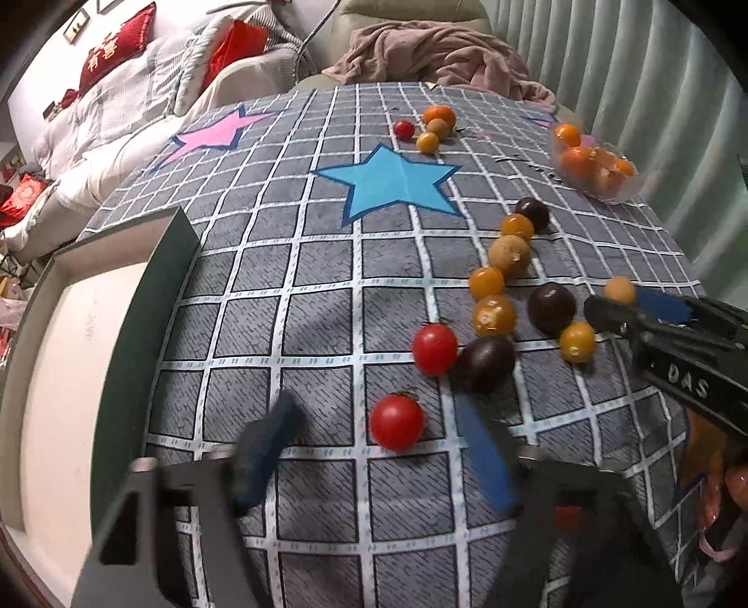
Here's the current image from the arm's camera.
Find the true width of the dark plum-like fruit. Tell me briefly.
Somewhere near 0.029 metres.

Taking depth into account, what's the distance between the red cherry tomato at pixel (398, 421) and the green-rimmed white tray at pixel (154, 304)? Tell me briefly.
My estimate is 0.140 metres.

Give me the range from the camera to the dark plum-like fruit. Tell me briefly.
Maybe 0.111 metres.

